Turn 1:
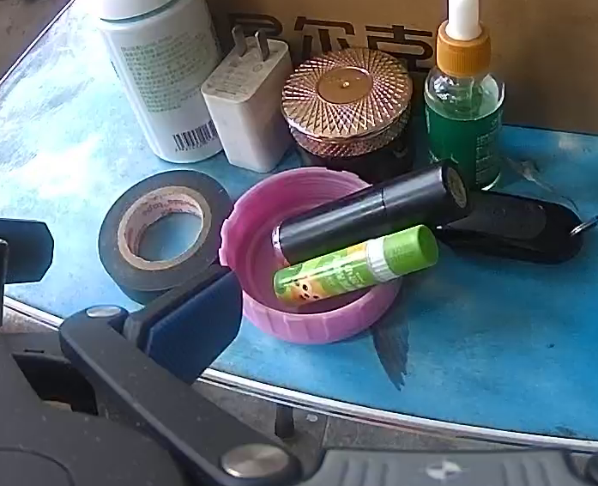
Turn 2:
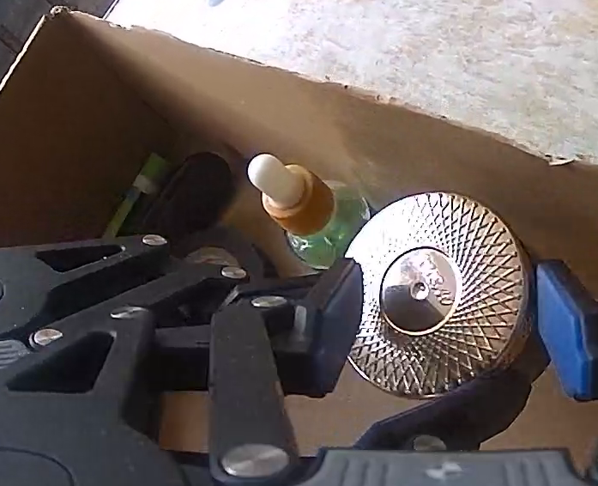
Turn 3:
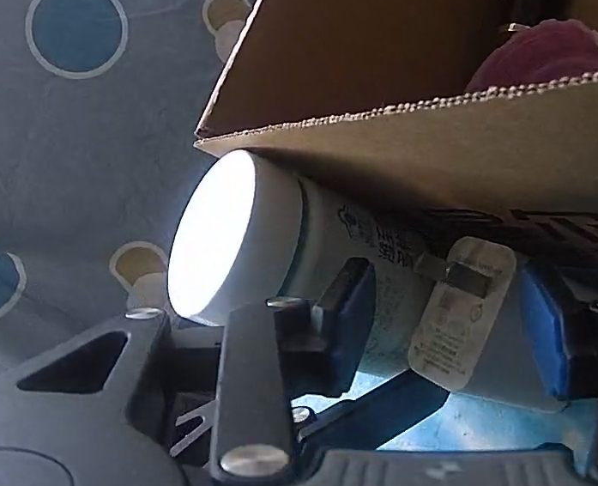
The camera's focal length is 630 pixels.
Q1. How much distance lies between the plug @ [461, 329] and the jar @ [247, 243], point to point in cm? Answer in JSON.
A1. {"value_cm": 6.4}

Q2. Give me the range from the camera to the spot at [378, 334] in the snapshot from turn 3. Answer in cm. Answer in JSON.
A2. {"value_cm": 18.9}

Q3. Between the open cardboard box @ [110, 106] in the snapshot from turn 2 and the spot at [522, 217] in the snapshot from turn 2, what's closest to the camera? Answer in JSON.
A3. {"value": "spot at [522, 217] in the snapshot from turn 2"}

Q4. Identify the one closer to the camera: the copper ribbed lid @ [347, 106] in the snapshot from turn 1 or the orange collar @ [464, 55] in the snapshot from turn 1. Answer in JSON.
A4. {"value": "orange collar"}

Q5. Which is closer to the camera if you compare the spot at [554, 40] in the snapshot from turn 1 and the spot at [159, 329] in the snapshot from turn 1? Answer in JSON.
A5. {"value": "spot at [159, 329] in the snapshot from turn 1"}

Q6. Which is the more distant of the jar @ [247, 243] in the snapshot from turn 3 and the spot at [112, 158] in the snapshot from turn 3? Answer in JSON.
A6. {"value": "spot at [112, 158] in the snapshot from turn 3"}

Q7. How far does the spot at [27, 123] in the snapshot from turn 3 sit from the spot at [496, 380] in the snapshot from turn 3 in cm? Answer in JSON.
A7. {"value_cm": 123.2}

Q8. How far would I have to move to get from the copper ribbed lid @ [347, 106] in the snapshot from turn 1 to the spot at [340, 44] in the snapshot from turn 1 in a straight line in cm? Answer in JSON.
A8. {"value_cm": 4.6}

